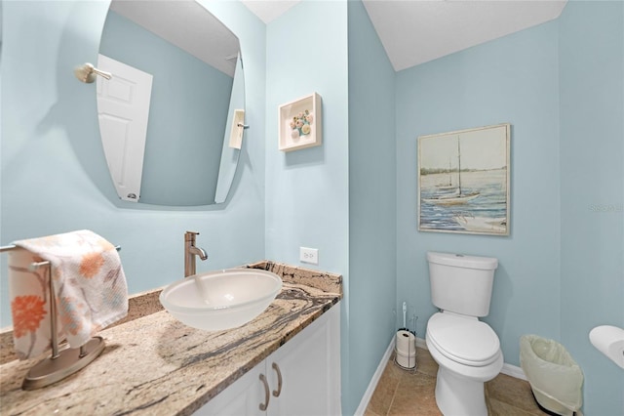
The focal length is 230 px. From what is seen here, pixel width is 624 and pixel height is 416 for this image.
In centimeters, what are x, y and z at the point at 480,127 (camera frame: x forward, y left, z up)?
(172, -128, 61)

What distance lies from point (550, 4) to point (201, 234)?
2.46 m

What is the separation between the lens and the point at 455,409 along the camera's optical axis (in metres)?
1.28

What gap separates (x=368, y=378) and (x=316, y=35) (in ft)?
6.80

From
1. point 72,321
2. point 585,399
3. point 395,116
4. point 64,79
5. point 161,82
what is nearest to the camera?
point 72,321

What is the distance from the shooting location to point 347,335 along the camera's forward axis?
3.84 feet

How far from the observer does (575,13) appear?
1289 millimetres

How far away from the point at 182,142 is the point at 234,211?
43 centimetres

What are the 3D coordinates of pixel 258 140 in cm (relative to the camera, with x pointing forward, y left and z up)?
(142, 33, 42)

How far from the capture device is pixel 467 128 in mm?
1774

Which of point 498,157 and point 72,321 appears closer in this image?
point 72,321

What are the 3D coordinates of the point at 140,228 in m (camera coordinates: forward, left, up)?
(0.92, 0.69, -0.08)

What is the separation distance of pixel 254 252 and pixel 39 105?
103 centimetres

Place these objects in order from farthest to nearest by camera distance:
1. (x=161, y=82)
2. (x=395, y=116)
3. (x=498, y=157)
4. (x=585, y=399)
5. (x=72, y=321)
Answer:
(x=395, y=116)
(x=498, y=157)
(x=585, y=399)
(x=161, y=82)
(x=72, y=321)

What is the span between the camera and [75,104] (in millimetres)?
764

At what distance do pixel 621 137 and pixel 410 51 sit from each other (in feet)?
4.50

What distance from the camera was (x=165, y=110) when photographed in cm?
100

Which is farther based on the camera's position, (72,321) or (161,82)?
(161,82)

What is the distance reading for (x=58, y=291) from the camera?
0.56 meters

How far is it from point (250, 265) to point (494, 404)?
173 centimetres

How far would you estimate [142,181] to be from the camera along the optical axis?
933 mm

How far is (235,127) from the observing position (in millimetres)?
1276

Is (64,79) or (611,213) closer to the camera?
(64,79)
